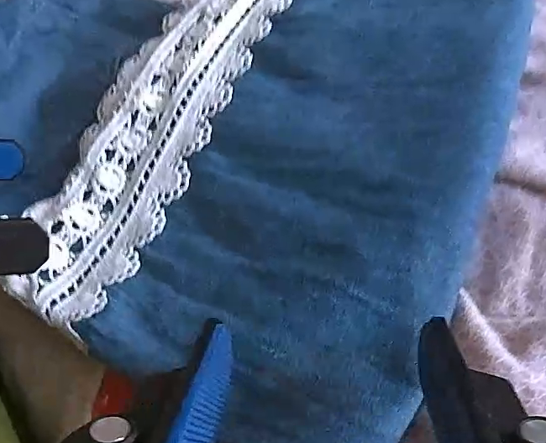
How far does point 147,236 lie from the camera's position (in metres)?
0.18

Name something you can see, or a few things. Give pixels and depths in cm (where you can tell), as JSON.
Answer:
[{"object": "shorts", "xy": [321, 211], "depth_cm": 17.2}, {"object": "lace", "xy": [153, 144]}]

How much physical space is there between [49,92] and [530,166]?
0.799ft

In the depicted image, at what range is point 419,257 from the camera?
0.15m

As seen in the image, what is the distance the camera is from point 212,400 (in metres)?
0.10

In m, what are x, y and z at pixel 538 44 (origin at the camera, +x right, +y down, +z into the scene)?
(0.125, -0.085, 0.214)

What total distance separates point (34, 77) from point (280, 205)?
0.616 feet

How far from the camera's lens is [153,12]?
27.9cm

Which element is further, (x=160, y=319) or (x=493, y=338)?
(x=160, y=319)

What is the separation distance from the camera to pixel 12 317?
21.4 centimetres

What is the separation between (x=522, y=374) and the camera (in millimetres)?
125

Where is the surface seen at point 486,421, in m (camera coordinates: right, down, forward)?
(0.035, 0.033, 0.076)

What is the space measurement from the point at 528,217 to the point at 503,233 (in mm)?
11

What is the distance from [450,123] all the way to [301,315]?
0.270ft

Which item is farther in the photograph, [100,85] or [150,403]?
[100,85]

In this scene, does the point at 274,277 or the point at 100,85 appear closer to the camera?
the point at 274,277

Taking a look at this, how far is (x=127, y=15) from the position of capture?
0.28 meters

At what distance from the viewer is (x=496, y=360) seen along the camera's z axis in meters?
0.13
